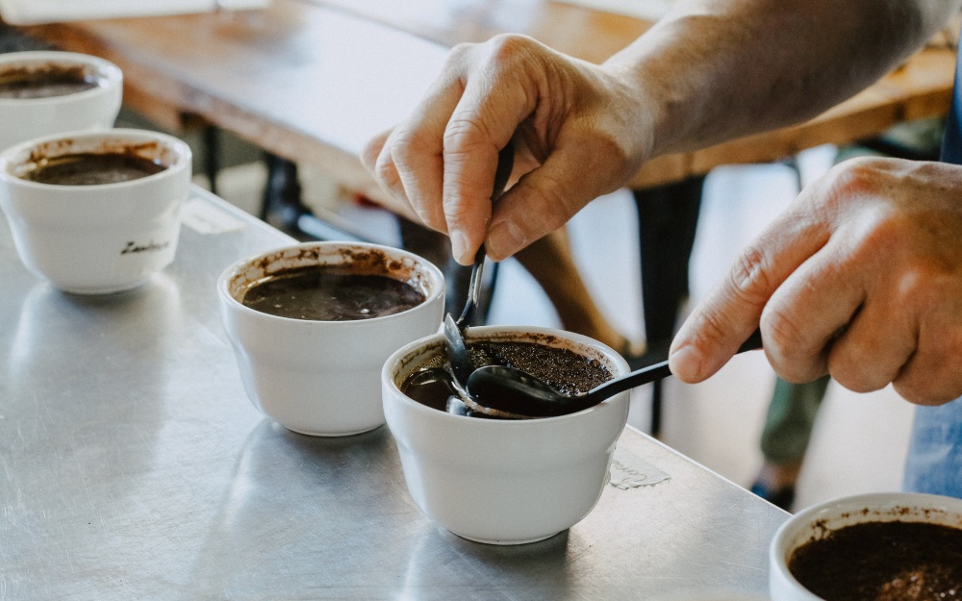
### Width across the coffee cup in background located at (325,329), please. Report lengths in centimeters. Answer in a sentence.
The estimated width of the coffee cup in background located at (325,329) is 9.5 cm.

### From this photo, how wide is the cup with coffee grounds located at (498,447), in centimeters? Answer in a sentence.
The cup with coffee grounds located at (498,447) has a width of 8.6 cm.

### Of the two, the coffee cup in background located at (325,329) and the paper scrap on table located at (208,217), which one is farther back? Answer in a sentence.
Looking at the coffee cup in background located at (325,329) and the paper scrap on table located at (208,217), the one further back is the paper scrap on table.

